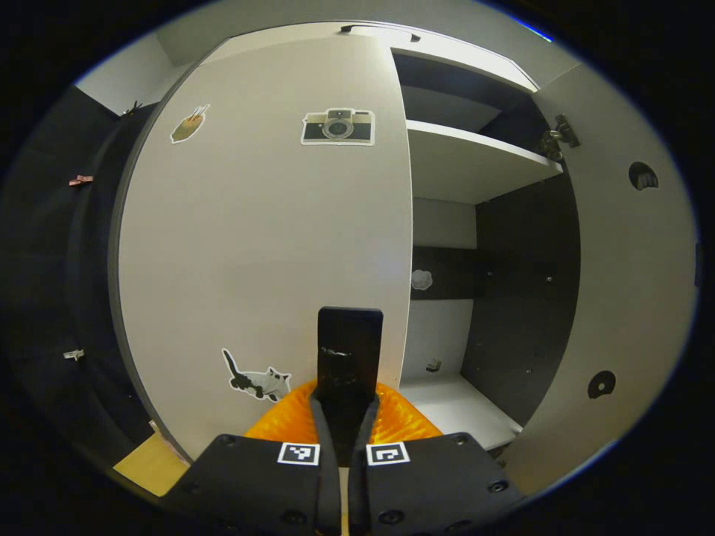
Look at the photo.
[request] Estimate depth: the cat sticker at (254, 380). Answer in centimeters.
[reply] 15.0 centimeters
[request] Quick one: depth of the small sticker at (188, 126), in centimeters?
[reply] 14.4 centimeters
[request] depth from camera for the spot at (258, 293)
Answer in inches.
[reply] 5.9 inches
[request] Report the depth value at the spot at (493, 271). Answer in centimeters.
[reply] 40.7 centimeters
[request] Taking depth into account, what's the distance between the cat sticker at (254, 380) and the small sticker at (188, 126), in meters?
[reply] 0.265 meters
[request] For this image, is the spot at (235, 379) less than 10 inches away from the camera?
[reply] yep
